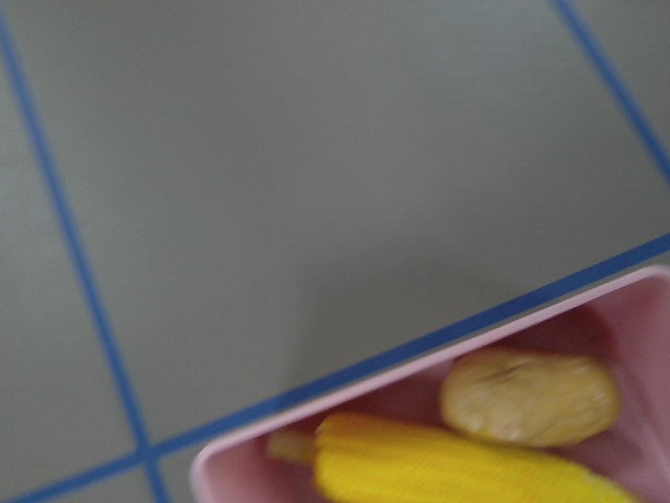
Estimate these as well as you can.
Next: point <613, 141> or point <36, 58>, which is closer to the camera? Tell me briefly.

Point <613, 141>, by the look of it.

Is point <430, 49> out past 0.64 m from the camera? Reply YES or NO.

NO

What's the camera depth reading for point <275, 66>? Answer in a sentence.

It's about 0.359 m away.

